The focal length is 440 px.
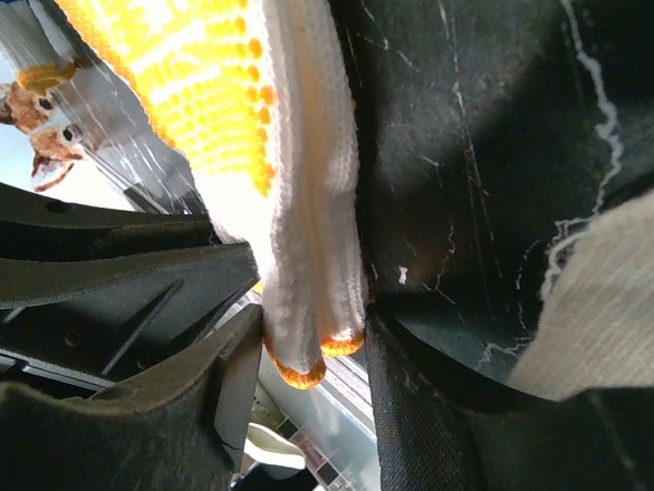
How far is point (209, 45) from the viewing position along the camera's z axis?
0.091 m

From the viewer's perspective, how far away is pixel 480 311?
10.0 cm

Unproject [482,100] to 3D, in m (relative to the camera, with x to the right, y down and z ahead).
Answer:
(0.023, -0.021, 0.065)

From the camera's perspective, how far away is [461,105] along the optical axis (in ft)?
0.224

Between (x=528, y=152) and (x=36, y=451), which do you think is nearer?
(x=36, y=451)

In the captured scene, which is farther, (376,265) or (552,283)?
(376,265)

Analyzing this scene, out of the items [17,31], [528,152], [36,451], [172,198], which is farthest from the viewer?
[172,198]

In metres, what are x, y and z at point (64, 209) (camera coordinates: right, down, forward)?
(-0.101, -0.014, 0.165)

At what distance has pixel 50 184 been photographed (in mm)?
636

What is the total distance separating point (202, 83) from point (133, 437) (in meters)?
0.082

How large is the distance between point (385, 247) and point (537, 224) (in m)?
0.049

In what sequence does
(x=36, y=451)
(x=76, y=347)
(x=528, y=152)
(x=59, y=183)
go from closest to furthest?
(x=36, y=451), (x=528, y=152), (x=76, y=347), (x=59, y=183)

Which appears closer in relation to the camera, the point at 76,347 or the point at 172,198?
the point at 76,347

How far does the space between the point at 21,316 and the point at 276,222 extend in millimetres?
110

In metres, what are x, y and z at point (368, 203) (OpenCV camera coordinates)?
(0.010, -0.010, 0.109)

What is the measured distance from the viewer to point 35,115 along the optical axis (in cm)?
59.8

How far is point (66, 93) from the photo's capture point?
428 millimetres

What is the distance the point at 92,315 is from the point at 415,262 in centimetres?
12.2

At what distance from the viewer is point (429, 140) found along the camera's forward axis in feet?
0.258

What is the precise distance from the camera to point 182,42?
0.327 feet

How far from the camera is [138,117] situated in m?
0.247

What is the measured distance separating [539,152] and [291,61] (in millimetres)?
43

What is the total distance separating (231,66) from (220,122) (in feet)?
0.066
